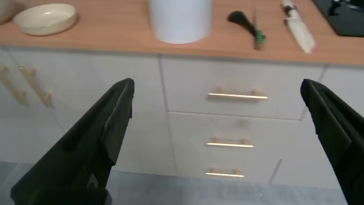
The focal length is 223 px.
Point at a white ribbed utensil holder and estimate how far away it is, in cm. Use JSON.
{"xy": [178, 1], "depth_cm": 41.6}
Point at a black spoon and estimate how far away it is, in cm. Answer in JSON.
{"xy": [243, 22], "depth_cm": 53.6}
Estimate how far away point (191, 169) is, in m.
0.87
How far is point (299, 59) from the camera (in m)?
0.47
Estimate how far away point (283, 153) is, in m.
0.76
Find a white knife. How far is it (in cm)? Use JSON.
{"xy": [297, 25], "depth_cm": 53.1}
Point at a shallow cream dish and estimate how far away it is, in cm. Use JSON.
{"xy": [46, 18], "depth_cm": 56.1}
